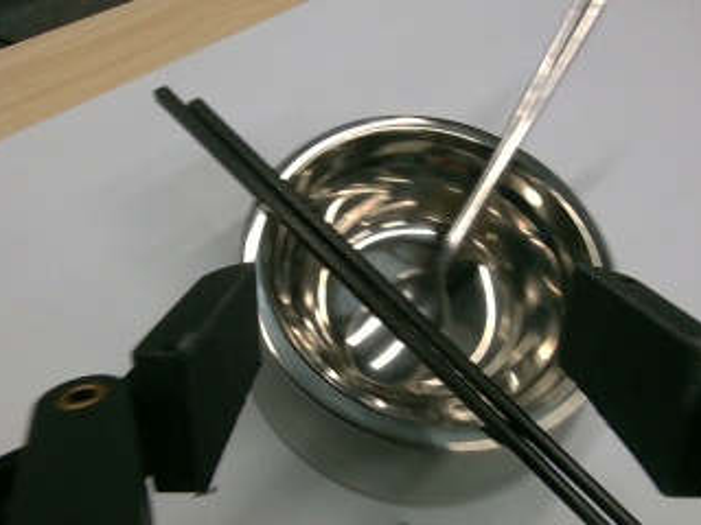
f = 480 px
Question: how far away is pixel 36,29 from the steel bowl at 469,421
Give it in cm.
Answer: They're about 153.5 cm apart.

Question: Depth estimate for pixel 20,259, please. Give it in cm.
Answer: 21.0 cm from the camera.

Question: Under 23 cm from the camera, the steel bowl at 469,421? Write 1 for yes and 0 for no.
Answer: 1

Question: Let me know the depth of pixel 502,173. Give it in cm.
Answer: Approximately 19.9 cm.

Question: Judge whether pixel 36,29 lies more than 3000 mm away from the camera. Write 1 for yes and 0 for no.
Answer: 0

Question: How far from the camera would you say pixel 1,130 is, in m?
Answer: It's about 0.269 m away.

